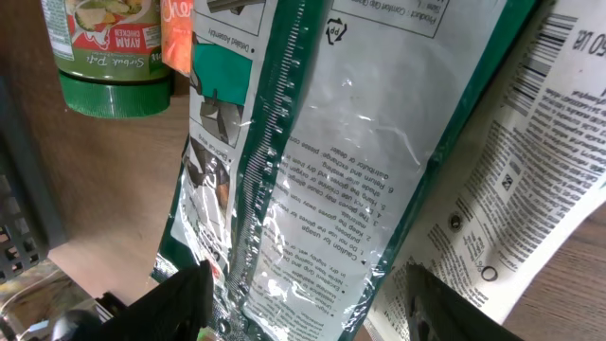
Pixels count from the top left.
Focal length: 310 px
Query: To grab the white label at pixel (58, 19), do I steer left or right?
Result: left
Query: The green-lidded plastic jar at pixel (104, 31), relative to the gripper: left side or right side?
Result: left
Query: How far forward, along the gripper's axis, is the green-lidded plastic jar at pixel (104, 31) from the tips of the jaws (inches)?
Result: roughly 4 in
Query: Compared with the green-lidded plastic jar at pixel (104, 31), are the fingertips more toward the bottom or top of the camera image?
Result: bottom
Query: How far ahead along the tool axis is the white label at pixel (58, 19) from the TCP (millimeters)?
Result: roughly 113 mm
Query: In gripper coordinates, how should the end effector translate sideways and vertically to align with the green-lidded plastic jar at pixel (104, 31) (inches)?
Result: left by 4 in and up by 3 in
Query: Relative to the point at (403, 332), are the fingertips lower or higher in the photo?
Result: higher
